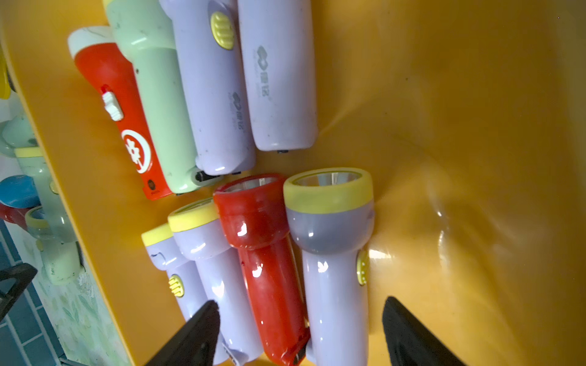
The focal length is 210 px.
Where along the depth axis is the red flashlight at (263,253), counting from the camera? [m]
0.119 meters.
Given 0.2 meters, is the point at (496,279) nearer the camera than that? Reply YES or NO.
YES.
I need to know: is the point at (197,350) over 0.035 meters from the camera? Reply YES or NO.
YES.
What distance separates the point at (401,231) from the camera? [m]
0.122 meters.
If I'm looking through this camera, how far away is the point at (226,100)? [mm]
116 millimeters.
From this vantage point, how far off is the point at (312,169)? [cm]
13.7 centimeters.
